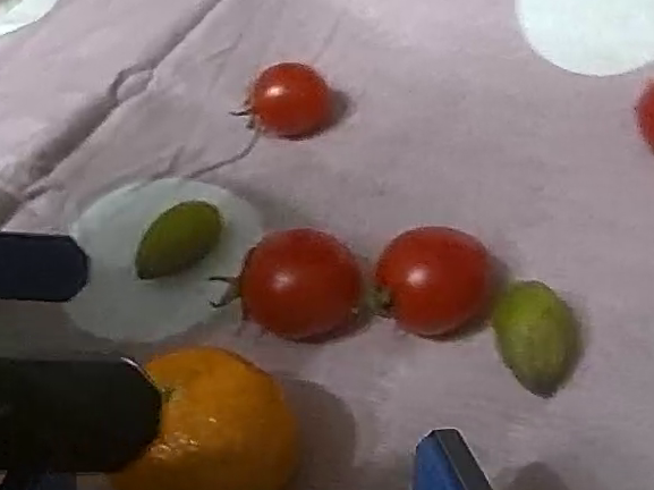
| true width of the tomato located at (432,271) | 28 mm. |
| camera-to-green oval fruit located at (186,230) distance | 220 mm. |
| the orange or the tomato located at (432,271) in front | The orange. |
